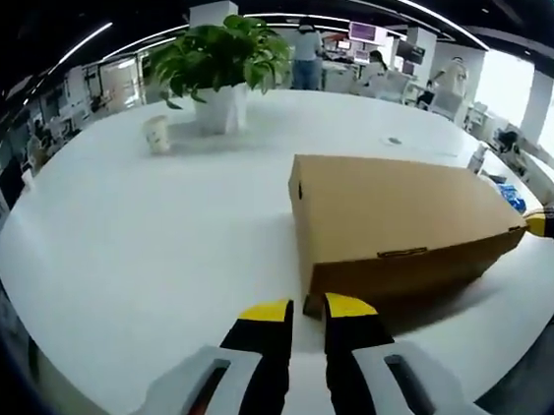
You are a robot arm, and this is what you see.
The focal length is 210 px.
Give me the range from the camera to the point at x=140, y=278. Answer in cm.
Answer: 21.4 centimetres
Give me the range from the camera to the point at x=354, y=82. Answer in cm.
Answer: 253.9 centimetres
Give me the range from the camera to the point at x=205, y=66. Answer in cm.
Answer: 35.5 centimetres
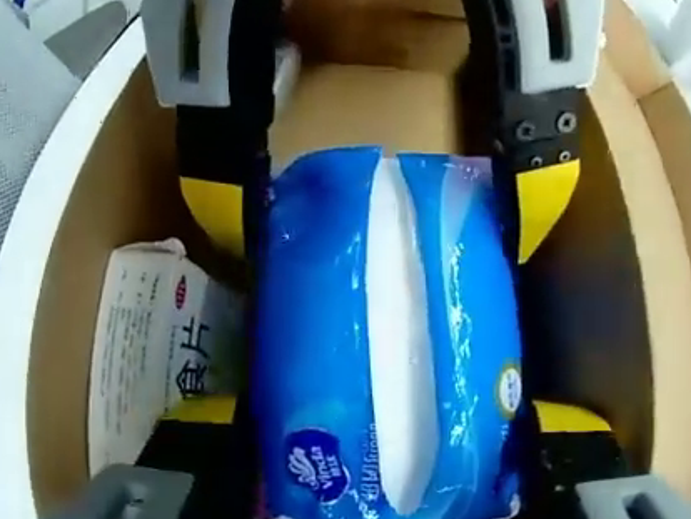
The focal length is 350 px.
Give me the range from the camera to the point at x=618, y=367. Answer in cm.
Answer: 7.1 centimetres
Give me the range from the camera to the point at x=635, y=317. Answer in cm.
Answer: 6.8 centimetres
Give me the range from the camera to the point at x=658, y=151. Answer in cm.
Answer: 16.5 centimetres
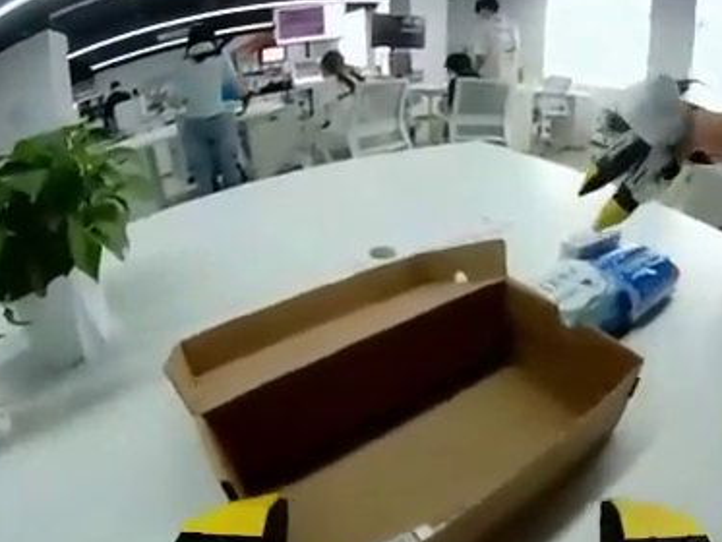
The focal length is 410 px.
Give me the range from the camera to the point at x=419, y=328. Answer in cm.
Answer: 32.6 centimetres
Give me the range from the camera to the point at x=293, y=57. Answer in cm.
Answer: 321.5 centimetres
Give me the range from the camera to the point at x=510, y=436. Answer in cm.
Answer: 30.5 centimetres
